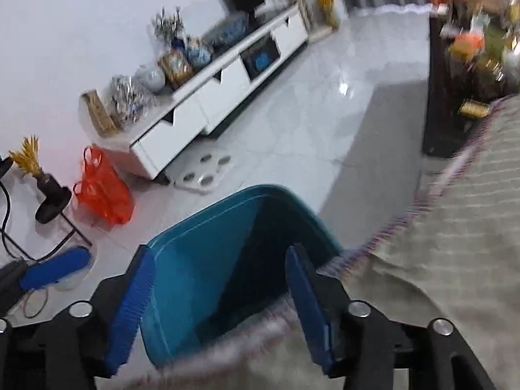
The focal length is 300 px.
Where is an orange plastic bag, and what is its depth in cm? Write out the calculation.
Position in the image: (103, 192)
Opposite edges: (81, 164), (123, 225)
Span in pixels = √((123 − 81)² + (225 − 164)²) = 74 px
Real span ≈ 39.4 cm
Depth = focal length × real span / span in pixels = 300 × 39.4 / 74 = 159.7 cm
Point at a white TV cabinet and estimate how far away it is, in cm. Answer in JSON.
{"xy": [223, 82], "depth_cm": 179.6}
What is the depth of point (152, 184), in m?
1.736
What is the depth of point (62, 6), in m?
1.312
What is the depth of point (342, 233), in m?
1.000
